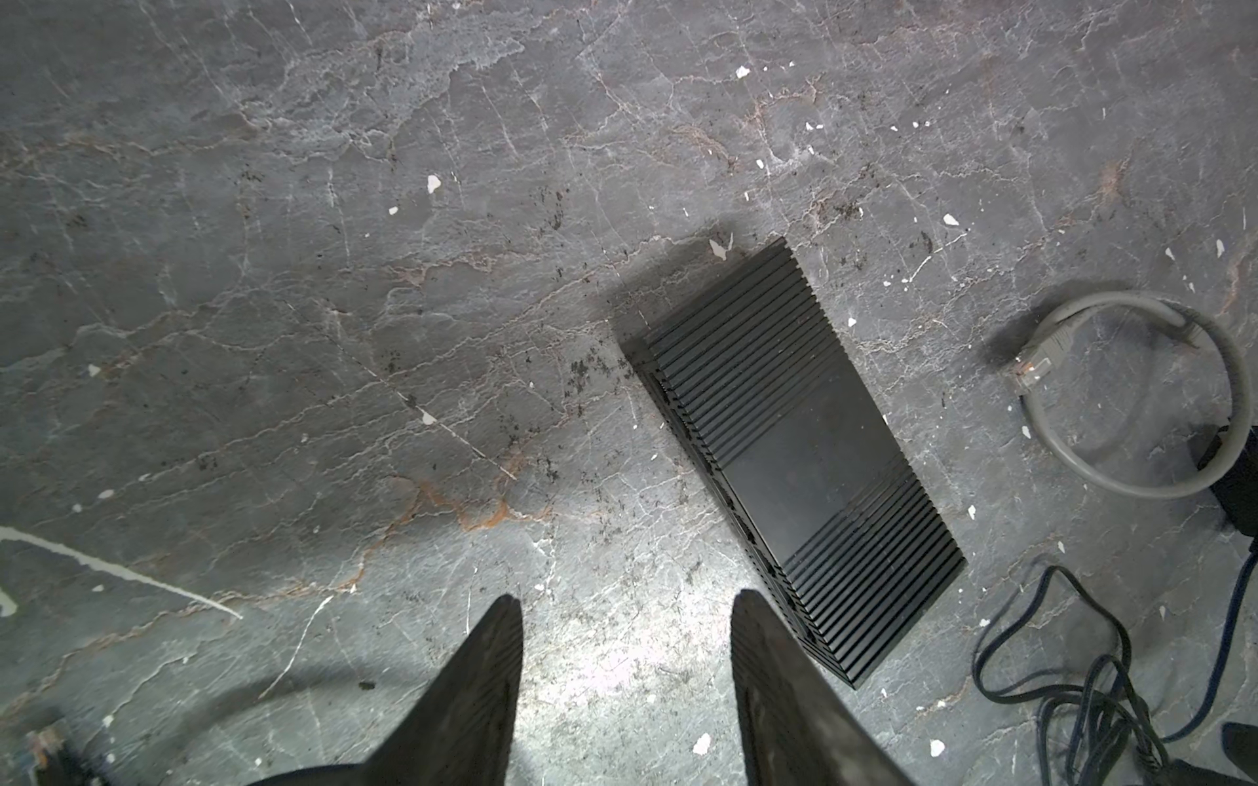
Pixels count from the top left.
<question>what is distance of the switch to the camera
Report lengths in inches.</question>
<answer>~6.1 inches.</answer>
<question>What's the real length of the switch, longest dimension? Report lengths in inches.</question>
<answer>~5.5 inches.</answer>
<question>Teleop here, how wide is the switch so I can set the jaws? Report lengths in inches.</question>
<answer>~2.7 inches.</answer>
